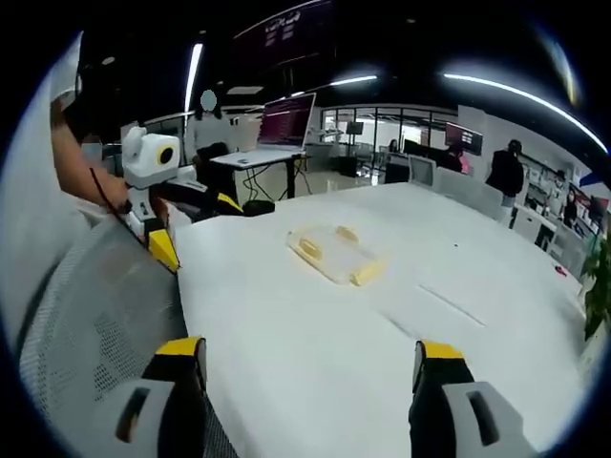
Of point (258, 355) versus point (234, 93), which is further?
point (234, 93)

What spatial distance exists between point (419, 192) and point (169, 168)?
1024 millimetres

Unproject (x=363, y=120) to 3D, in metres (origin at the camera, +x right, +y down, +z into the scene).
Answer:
(1.487, -3.273, 4.453)

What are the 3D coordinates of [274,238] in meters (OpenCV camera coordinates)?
(-0.071, -0.013, 0.432)

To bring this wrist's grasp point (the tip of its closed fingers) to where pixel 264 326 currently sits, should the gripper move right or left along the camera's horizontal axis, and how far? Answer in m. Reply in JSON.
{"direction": "left", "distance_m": 0.065}

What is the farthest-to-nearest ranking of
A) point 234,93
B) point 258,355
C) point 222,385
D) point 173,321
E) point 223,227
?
point 234,93
point 223,227
point 173,321
point 258,355
point 222,385

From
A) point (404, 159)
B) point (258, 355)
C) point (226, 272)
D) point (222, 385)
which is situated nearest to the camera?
point (222, 385)

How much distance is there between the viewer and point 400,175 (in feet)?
10.77

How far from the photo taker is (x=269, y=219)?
51.7 centimetres

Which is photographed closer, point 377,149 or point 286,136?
point 286,136

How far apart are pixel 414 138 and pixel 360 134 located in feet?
4.63

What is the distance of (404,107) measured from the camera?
12.413ft

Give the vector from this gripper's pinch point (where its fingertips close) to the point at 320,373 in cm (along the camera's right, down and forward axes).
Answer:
(0.3, 8.2, 5.3)

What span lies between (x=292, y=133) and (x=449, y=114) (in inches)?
195.57

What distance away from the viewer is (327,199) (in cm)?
66.8

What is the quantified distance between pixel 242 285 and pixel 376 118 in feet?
17.52

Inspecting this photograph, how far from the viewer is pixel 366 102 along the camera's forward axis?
420.3 centimetres

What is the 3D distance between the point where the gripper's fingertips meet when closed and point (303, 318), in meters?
0.13

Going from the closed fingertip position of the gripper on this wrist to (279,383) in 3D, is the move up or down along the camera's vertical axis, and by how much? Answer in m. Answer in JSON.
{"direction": "down", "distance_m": 0.088}

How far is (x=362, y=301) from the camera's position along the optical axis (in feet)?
0.90

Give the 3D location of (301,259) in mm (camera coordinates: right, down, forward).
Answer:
(-11, 28, 367)

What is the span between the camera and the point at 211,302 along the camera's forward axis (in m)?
0.26

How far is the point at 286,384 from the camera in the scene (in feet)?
0.56

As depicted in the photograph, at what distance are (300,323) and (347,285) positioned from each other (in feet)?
0.34

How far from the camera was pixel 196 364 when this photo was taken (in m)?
0.07

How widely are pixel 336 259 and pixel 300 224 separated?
0.17m

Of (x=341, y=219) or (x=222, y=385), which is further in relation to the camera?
(x=341, y=219)
